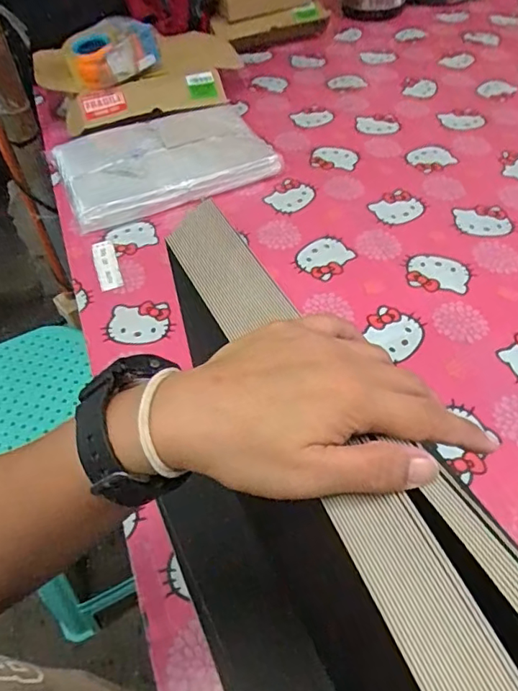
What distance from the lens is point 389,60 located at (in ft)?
3.795

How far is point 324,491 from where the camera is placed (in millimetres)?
208

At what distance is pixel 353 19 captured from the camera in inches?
52.13

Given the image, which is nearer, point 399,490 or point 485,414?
point 399,490

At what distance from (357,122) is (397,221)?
0.285m

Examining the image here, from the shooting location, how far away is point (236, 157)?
2.832 ft

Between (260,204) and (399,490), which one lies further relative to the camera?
(260,204)

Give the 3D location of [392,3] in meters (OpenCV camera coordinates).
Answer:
(0.336, -0.860, 1.329)

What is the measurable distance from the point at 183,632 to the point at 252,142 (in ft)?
2.462

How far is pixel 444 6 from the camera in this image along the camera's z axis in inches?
52.61

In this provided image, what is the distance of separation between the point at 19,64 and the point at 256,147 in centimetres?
50.7

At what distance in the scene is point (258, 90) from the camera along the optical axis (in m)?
1.085

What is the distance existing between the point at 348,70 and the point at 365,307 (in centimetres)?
74.0

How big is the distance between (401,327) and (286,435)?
18.89 inches

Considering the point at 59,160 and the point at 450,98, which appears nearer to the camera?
the point at 59,160

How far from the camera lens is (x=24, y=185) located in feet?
3.450

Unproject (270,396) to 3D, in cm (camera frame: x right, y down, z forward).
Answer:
(0.5, 2.1, 21.7)

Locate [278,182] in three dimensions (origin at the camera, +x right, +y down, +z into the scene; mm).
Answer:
(31, -266, 862)

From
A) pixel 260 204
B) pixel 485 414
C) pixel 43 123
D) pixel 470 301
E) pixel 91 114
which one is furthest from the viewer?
pixel 43 123

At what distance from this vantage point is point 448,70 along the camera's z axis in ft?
3.600

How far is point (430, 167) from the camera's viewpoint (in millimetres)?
875

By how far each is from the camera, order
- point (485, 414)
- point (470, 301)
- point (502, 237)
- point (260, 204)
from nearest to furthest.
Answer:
point (485, 414), point (470, 301), point (502, 237), point (260, 204)

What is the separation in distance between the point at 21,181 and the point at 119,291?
495 millimetres
